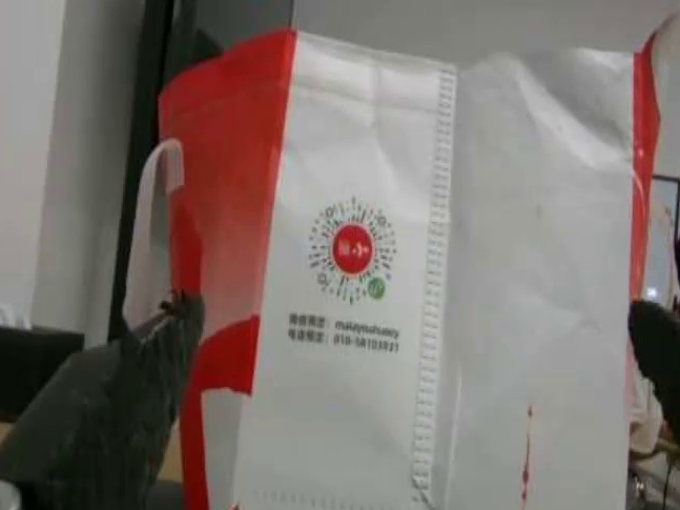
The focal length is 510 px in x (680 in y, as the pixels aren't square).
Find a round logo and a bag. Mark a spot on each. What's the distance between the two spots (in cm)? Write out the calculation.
Round logo: at (352, 239), depth: about 27.6 cm
Bag: at (408, 239), depth: about 27.8 cm
Offset in the image plane: about 3.0 cm
Depth offset = 27.8 - 27.6 = 0.2 cm
Distance = sqrt(offset in the image plane^2 + depth offset^2) = sqrt(3.0^2 + 0.2^2) = 3.0 cm
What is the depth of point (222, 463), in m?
0.265
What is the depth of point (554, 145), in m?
0.279
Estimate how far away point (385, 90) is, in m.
0.296
